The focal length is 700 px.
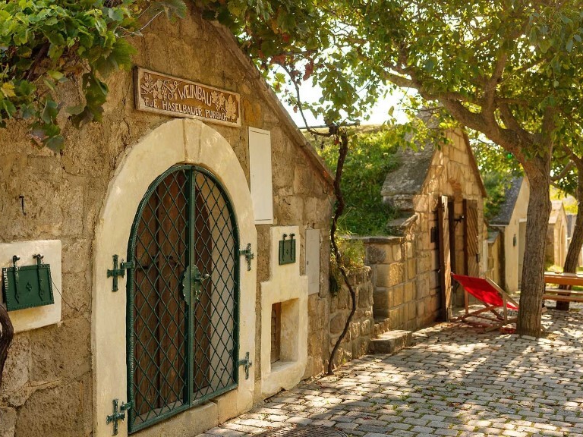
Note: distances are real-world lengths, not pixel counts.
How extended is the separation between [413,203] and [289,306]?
4135 millimetres

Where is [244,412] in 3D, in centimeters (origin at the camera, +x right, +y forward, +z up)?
(-40, 583, -162)

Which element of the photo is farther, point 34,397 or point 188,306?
point 188,306

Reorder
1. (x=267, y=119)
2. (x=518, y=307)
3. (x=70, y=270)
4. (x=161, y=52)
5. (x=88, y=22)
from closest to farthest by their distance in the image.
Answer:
(x=88, y=22) → (x=70, y=270) → (x=161, y=52) → (x=267, y=119) → (x=518, y=307)

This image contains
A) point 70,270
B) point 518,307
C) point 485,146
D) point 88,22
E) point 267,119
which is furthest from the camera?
point 485,146

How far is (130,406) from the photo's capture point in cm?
458

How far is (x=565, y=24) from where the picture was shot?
692 centimetres

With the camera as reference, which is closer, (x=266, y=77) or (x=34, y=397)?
(x=34, y=397)

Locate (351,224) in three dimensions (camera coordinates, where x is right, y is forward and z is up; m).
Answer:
(0.88, 10.21, -0.08)

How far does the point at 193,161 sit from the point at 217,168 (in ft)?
1.07

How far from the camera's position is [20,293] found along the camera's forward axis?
3764 mm

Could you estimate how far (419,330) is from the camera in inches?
412

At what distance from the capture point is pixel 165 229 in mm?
5407

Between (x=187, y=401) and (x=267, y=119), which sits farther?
(x=267, y=119)

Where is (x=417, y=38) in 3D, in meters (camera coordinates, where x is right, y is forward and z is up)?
(1.61, 8.91, 2.30)

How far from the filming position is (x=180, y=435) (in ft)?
16.5

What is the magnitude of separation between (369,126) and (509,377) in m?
6.47

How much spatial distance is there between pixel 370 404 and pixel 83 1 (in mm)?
4201

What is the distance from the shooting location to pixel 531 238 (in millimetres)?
10160

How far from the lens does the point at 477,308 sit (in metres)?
13.0

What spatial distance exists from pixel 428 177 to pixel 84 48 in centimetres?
798

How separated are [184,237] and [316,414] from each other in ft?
6.11

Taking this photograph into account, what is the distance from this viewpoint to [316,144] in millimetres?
11629
